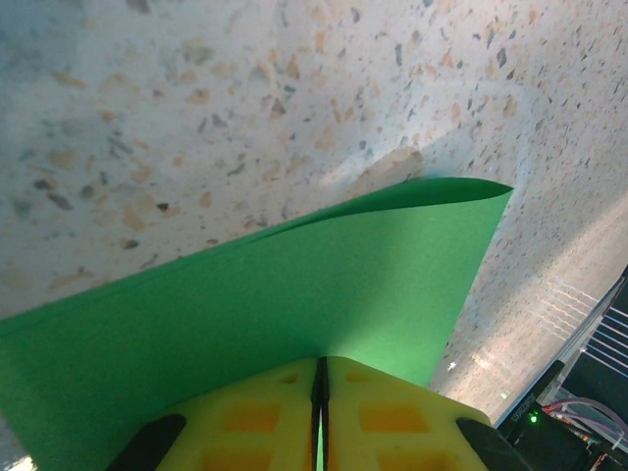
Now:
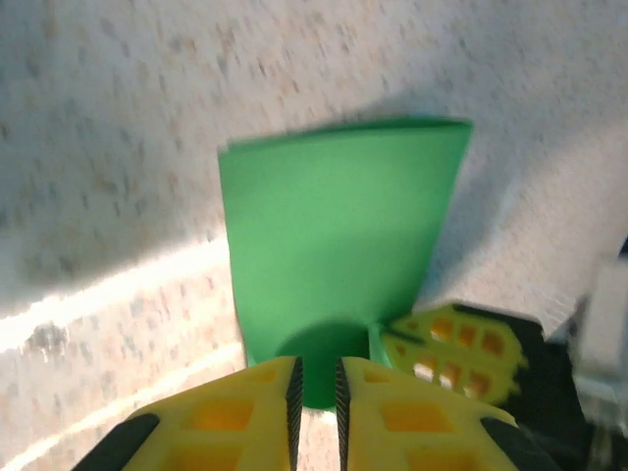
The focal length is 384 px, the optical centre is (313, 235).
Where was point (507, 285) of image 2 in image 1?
[526, 325]
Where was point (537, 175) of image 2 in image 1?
[575, 206]
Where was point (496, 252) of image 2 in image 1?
[517, 302]
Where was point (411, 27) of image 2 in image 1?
[416, 46]
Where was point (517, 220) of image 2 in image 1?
[546, 261]
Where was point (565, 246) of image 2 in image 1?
[590, 264]
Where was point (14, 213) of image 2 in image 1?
out of view
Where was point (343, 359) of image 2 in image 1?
on the gripper
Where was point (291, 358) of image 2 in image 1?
on the gripper
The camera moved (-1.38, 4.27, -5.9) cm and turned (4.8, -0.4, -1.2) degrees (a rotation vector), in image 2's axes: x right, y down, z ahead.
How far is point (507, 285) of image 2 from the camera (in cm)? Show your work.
In image 1: (526, 325)
Lens distortion: small
Without the rotation = (526, 325) rotated by (-4.8, 0.4, 1.2) degrees = (532, 365)
Shift in y = 365 - 285 = 80 px
Pixels from centre = 365 - 235 = 130 px
Depth = (focal length * move down - pixels from centre * move ahead) / shift = (384 * 4.27 - 130 * (-5.9)) / 80 = (1639.68 - (-767)) / 80 = 2406.68 / 80 = 30.1 cm
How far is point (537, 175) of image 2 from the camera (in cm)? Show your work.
In image 1: (575, 206)
Lens distortion: small
Without the rotation = (575, 206) rotated by (-4.8, 0.4, 1.2) degrees = (579, 244)
Shift in y = 244 - 175 = 69 px
Pixels from centre = 244 - 235 = 9 px
Depth = (focal length * move down - pixels from centre * move ahead) / shift = (384 * 4.27 - 9 * (-5.9)) / 69 = (1639.68 - (-53.1)) / 69 = 1692.78 / 69 = 24.5 cm
